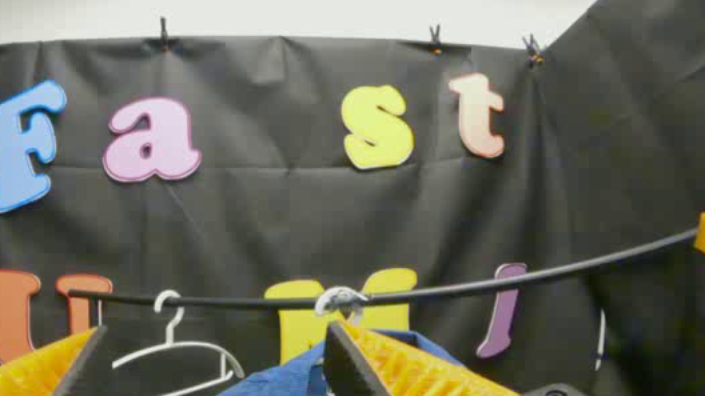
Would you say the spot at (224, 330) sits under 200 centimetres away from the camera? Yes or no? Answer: yes
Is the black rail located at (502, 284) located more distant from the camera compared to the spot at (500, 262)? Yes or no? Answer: no
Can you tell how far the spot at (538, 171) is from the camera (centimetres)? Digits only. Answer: 109.9
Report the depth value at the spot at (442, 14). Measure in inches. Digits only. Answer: 66.4
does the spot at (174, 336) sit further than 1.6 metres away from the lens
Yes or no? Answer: no
